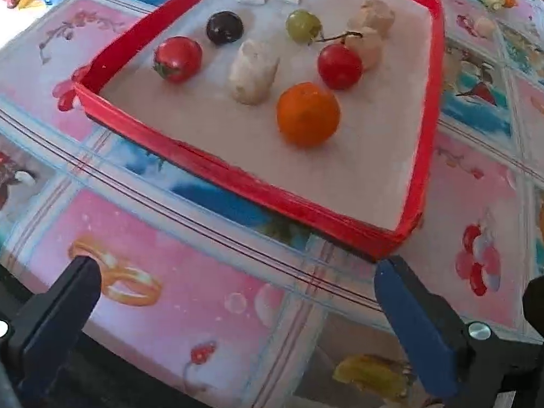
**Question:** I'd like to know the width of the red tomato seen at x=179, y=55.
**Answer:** Probably around 1.2 in.

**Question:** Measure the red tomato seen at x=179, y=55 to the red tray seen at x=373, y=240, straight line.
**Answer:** Close to 5.9 in.

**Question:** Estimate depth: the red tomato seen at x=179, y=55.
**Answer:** Roughly 7.7 in from the viewpoint.

